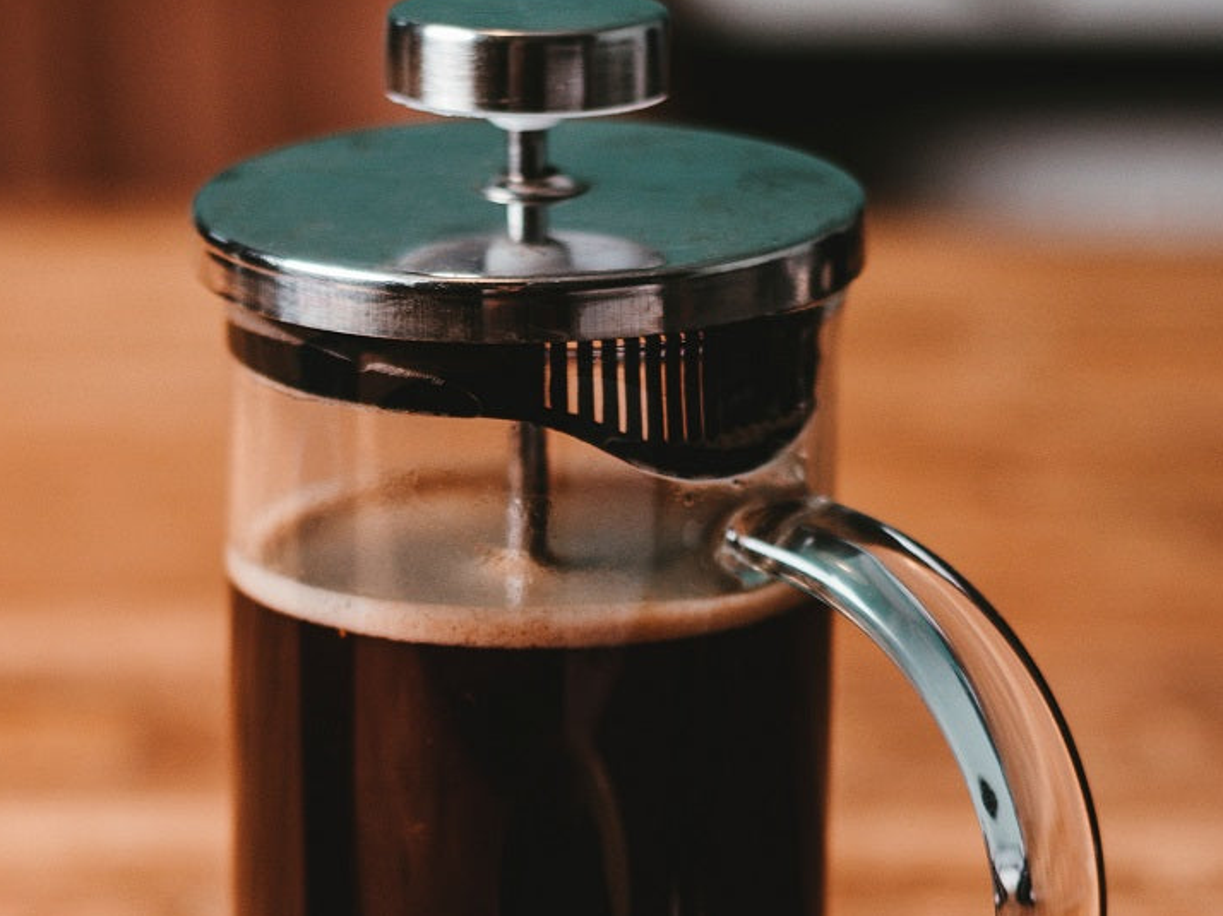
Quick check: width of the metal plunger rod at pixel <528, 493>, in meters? About 0.005 m across.
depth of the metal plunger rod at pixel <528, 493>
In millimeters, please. Depth: 536 mm.
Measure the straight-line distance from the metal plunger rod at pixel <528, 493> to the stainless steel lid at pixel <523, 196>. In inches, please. The distance is about 1.5 in.
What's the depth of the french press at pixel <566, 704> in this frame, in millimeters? Depth: 526 mm.
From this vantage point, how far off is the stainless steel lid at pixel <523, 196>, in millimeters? I'd estimate 528 mm.
